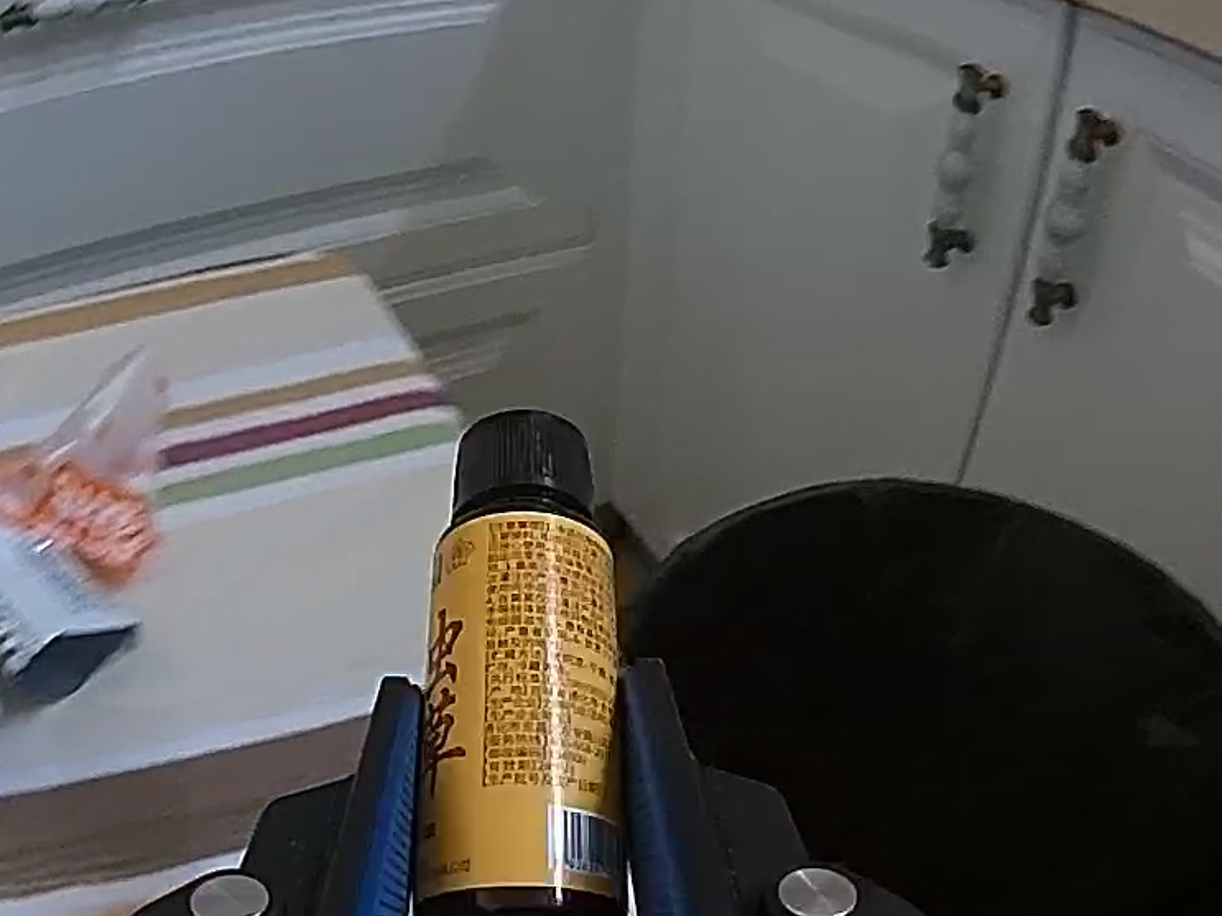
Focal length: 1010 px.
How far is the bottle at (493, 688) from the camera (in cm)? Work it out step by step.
True size ~ 2.2 cm
Edge pixels: (425, 688), (617, 688)
Size in pixels = 617 - 425 = 192 px
Depth = focal length * true size / size in pixels = 1010 * 2.2 / 192 = 11.6 cm
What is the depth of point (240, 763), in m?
0.216
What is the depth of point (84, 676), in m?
0.232
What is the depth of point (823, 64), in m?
0.593
